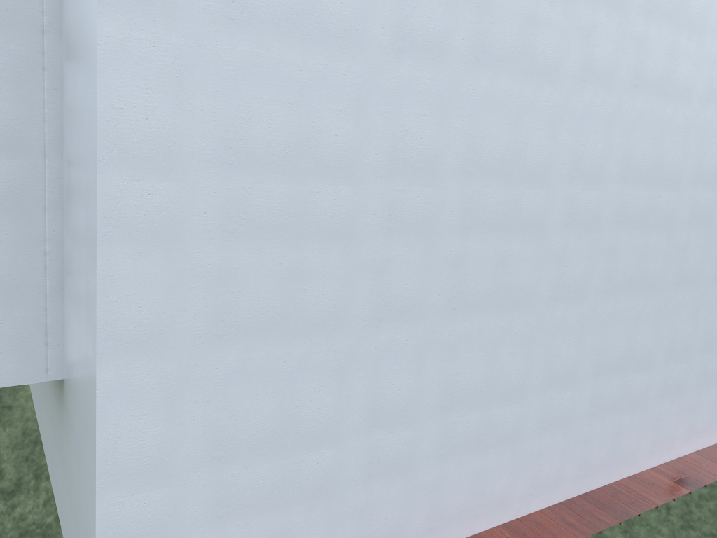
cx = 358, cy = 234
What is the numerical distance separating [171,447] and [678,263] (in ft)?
8.53

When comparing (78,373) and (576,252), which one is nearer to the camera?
(78,373)

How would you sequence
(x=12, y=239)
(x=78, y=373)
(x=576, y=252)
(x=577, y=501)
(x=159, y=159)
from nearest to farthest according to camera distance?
(x=159, y=159) < (x=78, y=373) < (x=12, y=239) < (x=576, y=252) < (x=577, y=501)

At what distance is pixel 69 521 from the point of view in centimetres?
232

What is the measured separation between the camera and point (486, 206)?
2.40 m

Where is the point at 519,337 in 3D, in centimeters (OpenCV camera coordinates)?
(68, 44, 263)

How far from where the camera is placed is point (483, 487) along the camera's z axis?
2.68 metres

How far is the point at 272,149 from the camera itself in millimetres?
1892

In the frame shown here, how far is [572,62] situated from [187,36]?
1571mm

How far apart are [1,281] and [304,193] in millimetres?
1150

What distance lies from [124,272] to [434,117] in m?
1.16

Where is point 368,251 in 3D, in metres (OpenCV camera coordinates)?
(0.04, 0.06, 2.14)

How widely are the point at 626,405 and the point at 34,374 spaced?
272cm

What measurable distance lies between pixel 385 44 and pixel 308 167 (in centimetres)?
48

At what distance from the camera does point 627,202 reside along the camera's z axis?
2.86 m

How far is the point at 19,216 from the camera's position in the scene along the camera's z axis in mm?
2184

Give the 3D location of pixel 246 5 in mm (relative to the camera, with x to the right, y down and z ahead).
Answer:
(-321, -652, 1772)

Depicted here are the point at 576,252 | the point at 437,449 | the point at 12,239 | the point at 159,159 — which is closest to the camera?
the point at 159,159

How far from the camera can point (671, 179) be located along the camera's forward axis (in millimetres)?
3017

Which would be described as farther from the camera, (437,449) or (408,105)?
(437,449)

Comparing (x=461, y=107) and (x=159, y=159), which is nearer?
(x=159, y=159)

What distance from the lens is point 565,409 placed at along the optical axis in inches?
114

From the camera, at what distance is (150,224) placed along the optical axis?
1.74m
